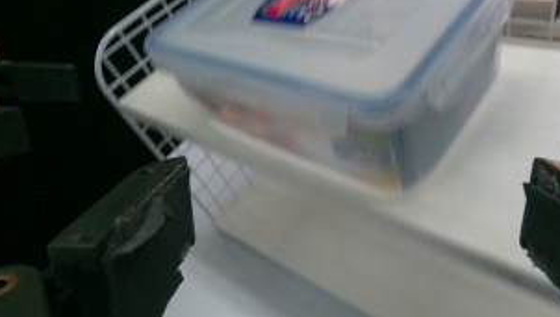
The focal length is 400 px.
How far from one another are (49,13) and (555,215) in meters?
1.236

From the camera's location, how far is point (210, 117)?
0.995 ft

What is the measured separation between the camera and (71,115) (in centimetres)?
114.4

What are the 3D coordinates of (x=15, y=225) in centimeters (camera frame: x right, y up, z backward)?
(-69.1, -17.6, -113.4)

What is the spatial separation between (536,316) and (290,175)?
0.232 metres

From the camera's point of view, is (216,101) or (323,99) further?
(216,101)

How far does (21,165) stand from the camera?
1.097 m

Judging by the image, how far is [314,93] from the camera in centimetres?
18.2

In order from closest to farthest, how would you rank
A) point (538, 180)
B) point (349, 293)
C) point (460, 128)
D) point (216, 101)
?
point (538, 180) < point (460, 128) < point (216, 101) < point (349, 293)

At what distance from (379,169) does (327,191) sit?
0.040 meters

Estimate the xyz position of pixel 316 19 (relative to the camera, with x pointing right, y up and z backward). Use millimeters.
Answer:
(20, 78, -223)

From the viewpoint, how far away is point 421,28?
185 millimetres

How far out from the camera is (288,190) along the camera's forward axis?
1.591 ft

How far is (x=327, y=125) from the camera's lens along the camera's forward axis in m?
0.185

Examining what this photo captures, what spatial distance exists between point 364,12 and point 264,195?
12.38 inches

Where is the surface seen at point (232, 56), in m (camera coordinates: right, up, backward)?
(-0.025, 0.056, -0.225)

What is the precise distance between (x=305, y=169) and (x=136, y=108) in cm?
19.0

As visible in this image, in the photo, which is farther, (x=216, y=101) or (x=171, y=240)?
(x=216, y=101)

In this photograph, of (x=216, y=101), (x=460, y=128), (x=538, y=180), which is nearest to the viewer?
(x=538, y=180)

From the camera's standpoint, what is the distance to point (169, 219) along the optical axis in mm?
87

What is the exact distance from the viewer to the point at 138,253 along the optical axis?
0.076 meters

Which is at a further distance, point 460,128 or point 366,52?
point 460,128

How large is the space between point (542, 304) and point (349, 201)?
21.2cm
